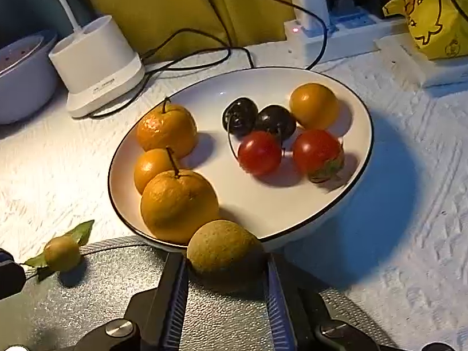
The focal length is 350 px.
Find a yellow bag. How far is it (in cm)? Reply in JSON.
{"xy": [437, 28], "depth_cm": 23.5}
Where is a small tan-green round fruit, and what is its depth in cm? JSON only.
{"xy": [62, 253], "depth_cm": 20.5}
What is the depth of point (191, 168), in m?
0.254
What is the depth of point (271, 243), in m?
0.163
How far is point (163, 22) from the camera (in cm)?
39.7
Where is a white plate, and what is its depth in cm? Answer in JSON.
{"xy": [279, 206], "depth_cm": 20.6}
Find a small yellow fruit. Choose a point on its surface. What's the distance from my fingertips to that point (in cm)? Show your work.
Where the fingertips would meet: at (228, 267), depth ≈ 12.9 cm
Small yellow fruit: at (177, 201), depth ≈ 17.9 cm
Ahead = object depth - fingertip depth = 17.9 - 12.9 = 5.0 cm
Right of the fingertips ≈ -2.6 cm
Down from the fingertips ≈ -2.0 cm
Straight-line distance = √(ahead² + right² + down²) = √(5.0² + (-2.6)² + (-2.0)²) = 6.0 cm
